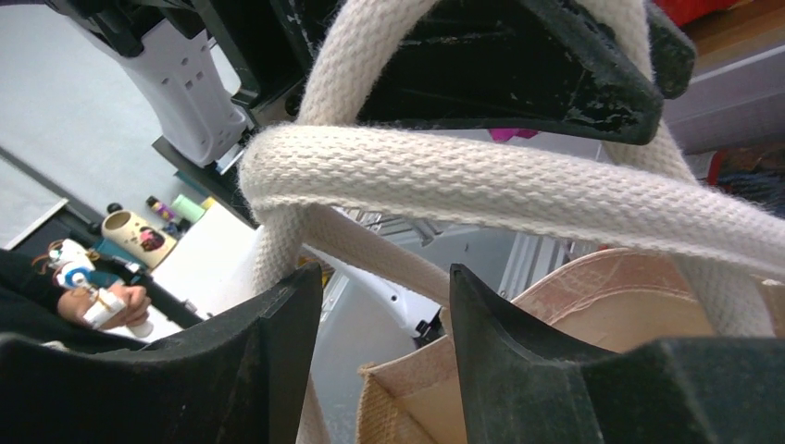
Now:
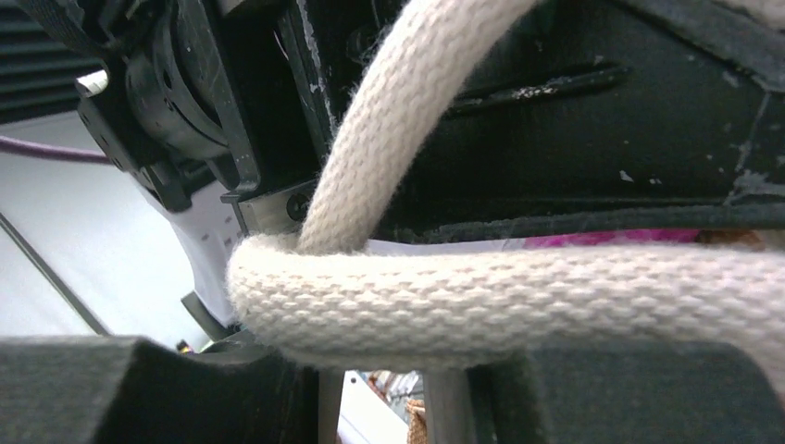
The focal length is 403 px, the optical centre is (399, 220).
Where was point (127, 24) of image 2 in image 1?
out of view
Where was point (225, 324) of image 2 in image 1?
[201, 164]
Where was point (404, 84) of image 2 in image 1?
out of view
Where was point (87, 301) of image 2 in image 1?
[36, 164]
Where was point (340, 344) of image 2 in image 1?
moved
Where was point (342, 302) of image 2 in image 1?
moved
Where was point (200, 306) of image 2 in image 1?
[172, 149]
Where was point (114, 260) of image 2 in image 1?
[50, 118]
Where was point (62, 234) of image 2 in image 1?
out of view
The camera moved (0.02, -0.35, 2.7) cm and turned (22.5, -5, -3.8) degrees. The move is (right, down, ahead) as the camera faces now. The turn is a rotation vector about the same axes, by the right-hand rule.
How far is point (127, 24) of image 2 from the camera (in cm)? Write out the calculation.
In image 1: out of view, so can't triangulate
Depth ≈ 15.5 cm
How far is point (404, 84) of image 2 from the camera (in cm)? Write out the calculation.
In image 1: out of view, so can't triangulate
Depth ≈ 5.8 cm
